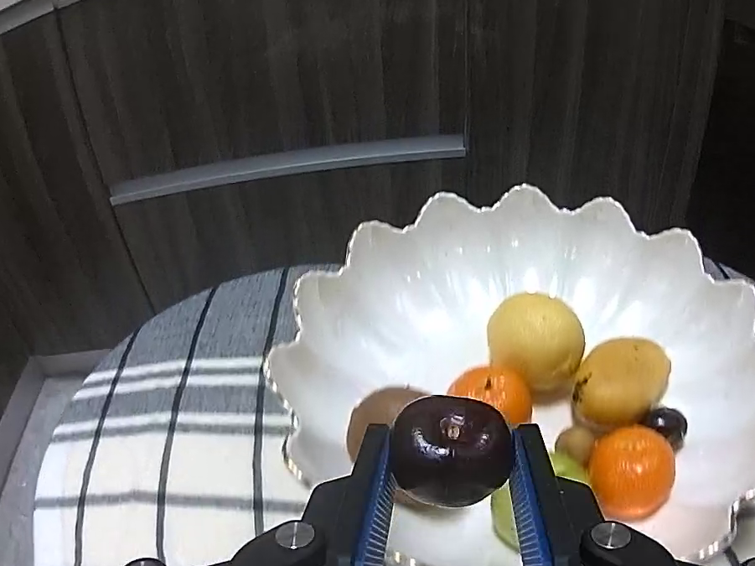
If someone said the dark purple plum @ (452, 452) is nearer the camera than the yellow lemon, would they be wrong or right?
right
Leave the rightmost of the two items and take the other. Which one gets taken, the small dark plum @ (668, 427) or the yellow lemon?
the yellow lemon
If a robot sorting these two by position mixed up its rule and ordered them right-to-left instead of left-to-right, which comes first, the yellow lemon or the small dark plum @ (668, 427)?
the small dark plum
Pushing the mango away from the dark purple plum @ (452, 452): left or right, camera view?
right
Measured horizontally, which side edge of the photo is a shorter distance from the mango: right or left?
right
